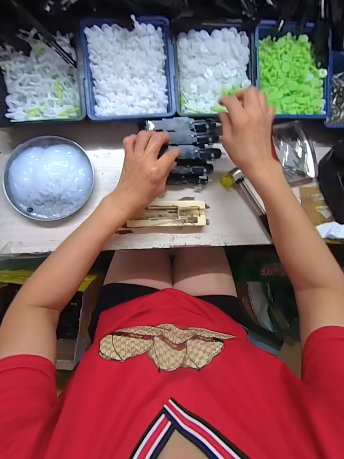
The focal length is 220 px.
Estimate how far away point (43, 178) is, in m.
0.360
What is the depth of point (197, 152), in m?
0.369
